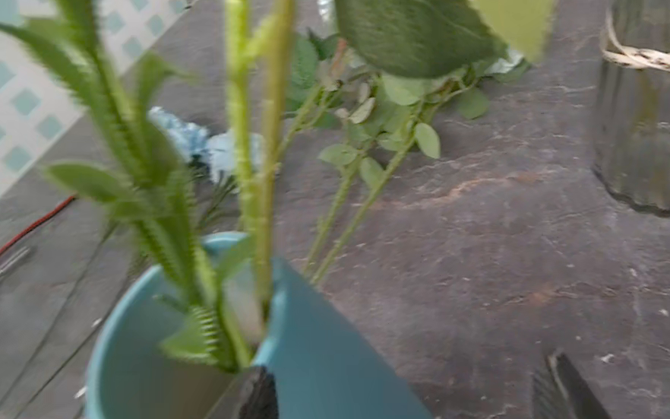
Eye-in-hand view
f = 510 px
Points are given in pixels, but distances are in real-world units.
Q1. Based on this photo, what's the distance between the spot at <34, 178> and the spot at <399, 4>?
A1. I'd say 0.729 meters.

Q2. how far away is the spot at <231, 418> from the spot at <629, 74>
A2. roughly 0.302 meters

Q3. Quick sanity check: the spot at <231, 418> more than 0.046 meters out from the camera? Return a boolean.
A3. true

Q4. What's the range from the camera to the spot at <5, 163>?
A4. Somewhere near 0.797 meters.

